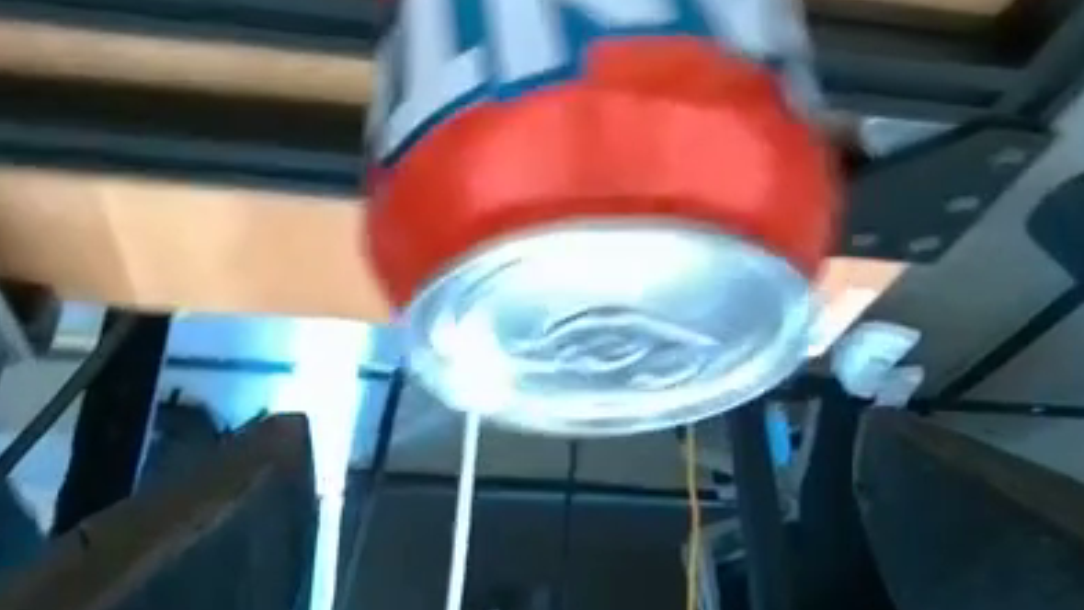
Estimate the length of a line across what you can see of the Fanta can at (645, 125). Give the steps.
Real span ≈ 5.9 cm
Edges: (370, 125), (815, 125)
Apparent span = 815 - 370 = 445 px
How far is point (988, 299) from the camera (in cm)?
184.6
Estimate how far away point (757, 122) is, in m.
0.108
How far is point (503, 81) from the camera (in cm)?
10.9
